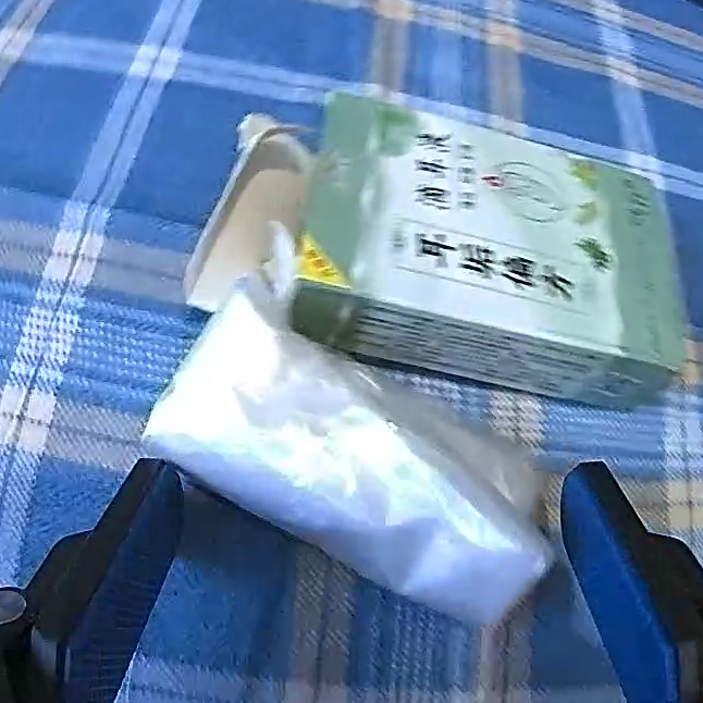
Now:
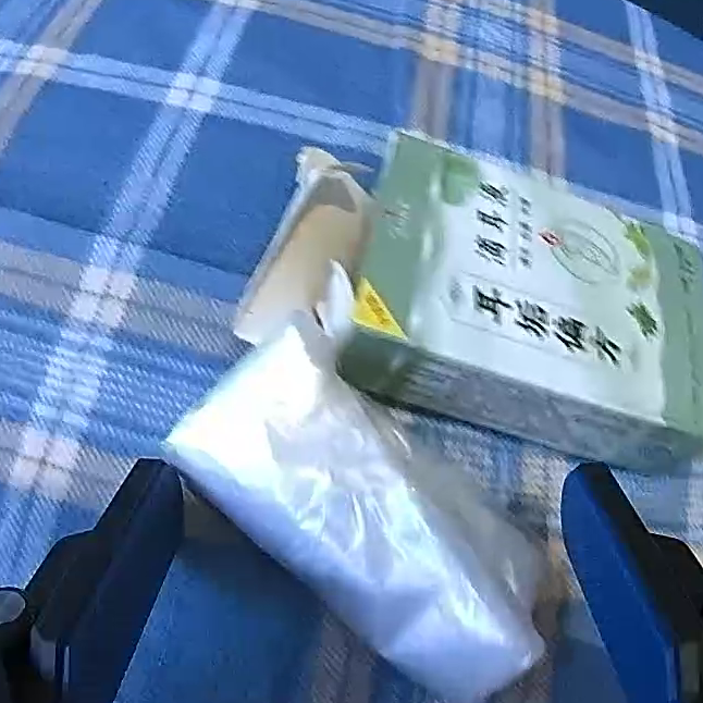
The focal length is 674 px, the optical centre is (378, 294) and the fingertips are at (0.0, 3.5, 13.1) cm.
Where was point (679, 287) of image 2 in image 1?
[629, 220]
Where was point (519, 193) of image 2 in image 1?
[460, 139]
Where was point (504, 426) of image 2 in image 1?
[464, 370]
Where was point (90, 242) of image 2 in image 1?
[61, 207]
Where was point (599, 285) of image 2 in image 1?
[546, 223]
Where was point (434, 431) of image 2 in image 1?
[396, 379]
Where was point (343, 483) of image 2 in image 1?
[323, 433]
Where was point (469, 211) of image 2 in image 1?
[408, 161]
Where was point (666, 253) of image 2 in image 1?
[615, 187]
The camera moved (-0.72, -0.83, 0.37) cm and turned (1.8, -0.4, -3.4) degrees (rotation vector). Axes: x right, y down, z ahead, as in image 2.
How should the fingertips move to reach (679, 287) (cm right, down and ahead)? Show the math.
Match in image 1: (629, 220)
Lens distortion: too large to triangulate
Depth ≈ 14.7 cm
Right of the camera ≈ 7.1 cm
Down from the camera ≈ -0.2 cm
Offset = (right, down, depth) - fingertips = (7.1, -0.2, 14.7) - (0.0, 3.5, 13.1) = (7.1, -3.7, 1.6) cm
Between the fingers? no
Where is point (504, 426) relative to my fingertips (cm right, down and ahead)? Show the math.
Match in image 1: (464, 370)
Lens distortion: small
Corrected for the turn = (464, 370) rotated by (-1.8, 0.4, 3.4) degrees = (464, 397)
Disparity in x = 464 - 504 = -40 px
Pixels from centre = 464 - 378 = 86 px
Depth = (focal length · move right - pixels from centre · move ahead) / disparity = (674 · (-0.72) - 86 · 0.37) / (-40) = (-485.28 - 31.82) / (-40) = -517.1 / (-40) = 12.9 cm
Right of the camera = (x - centre x) · depth / focal length = (504 - 378) · 12.9 / 674 = 2.4 cm
Down from the camera = (y - centre y) · depth / focal length = (426 - 294) · 12.9 / 674 = 2.5 cm
Offset = (right, down, depth) - fingertips = (2.4, 2.5, 12.9) - (0.0, 3.5, 13.1) = (2.4, -1.0, -0.2) cm
Between the fingers? maybe
